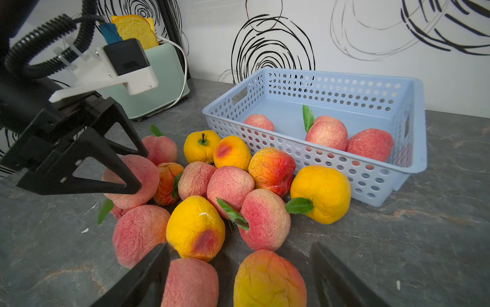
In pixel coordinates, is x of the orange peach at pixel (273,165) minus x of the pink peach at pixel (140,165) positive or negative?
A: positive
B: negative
A
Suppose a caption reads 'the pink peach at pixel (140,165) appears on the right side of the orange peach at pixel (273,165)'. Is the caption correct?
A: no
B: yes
A
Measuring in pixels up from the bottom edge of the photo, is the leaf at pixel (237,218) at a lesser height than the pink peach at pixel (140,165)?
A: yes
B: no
A
